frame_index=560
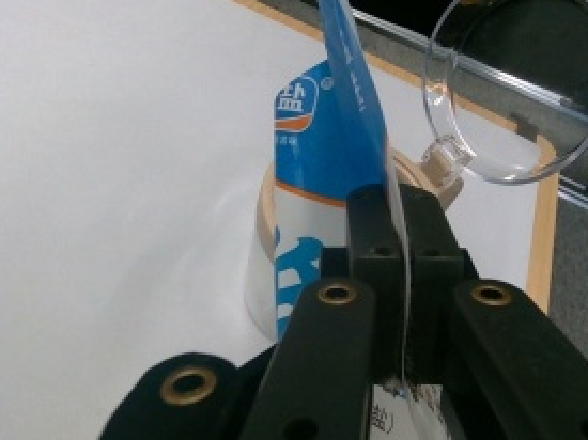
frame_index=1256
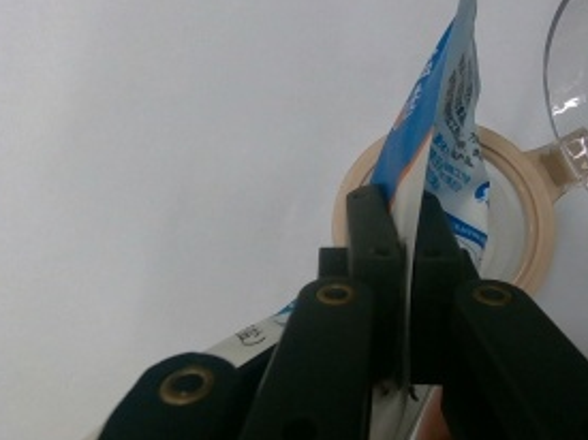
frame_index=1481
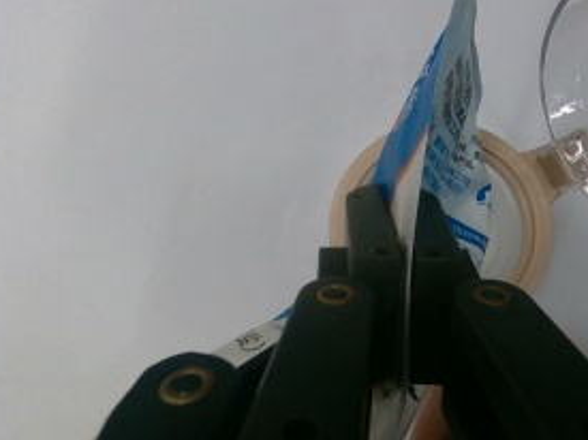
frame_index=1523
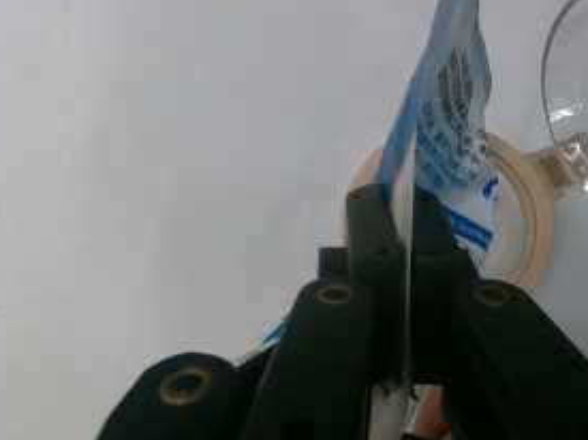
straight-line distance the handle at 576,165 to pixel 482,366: 0.11 metres.
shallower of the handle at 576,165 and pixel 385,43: The handle at 576,165.
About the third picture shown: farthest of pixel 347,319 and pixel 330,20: Pixel 330,20.
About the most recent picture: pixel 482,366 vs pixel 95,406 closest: Pixel 482,366.
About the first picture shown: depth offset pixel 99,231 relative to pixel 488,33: 0.09 metres.
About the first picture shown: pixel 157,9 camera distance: 0.38 metres.
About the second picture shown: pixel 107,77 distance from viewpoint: 0.30 metres.
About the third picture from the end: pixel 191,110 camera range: 0.28 metres.
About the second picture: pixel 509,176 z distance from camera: 0.16 metres.
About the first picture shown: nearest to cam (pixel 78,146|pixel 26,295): Pixel 26,295.
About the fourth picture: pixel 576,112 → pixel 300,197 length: 0.17 metres.
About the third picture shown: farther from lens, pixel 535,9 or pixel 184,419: Pixel 535,9.
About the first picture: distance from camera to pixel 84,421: 0.22 metres.
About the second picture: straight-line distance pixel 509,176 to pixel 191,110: 0.19 metres.
